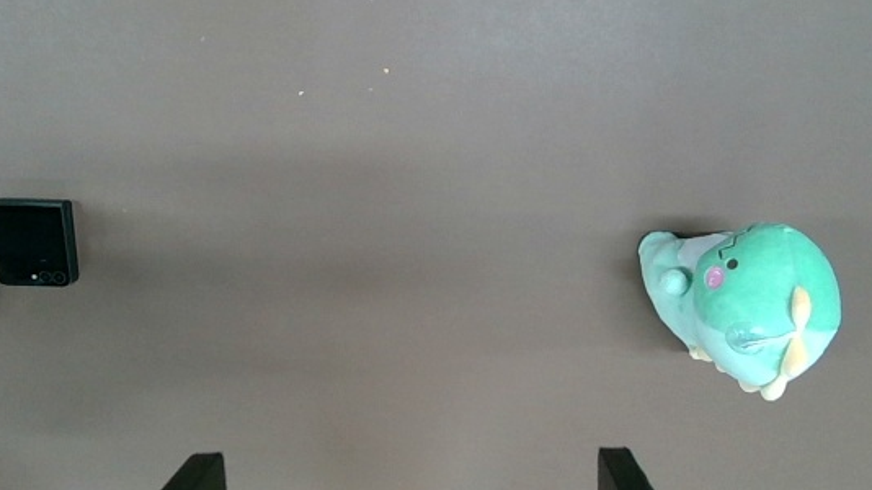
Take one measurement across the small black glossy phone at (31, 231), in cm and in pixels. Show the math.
True size ≈ 8.2 cm
Edges: (28, 200), (36, 285)
Apparent size = √((36 - 28)² + (285 - 200)²) = 85 px
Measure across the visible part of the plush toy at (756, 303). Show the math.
True size ≈ 13.5 cm
Edges: (695, 239), (814, 363)
Apparent size = √((814 - 695)² + (363 - 239)²) = 172 px
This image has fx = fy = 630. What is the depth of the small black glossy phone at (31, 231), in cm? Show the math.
Depth = focal length · true size / apparent size = 630 · 8.2 / 85 = 60.8 cm
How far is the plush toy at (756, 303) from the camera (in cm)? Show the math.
Depth = focal length · true size / apparent size = 630 · 13.5 / 172 = 49.4 cm
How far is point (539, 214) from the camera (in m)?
0.61
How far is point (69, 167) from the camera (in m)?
0.59
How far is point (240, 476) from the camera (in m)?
0.67
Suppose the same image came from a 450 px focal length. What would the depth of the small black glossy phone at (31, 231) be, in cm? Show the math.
Depth = focal length · true size / apparent size = 450 · 8.2 / 85 = 43.4 cm
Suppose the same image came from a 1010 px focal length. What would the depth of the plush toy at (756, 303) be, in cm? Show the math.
Depth = focal length · true size / apparent size = 1010 · 13.5 / 172 = 79.3 cm
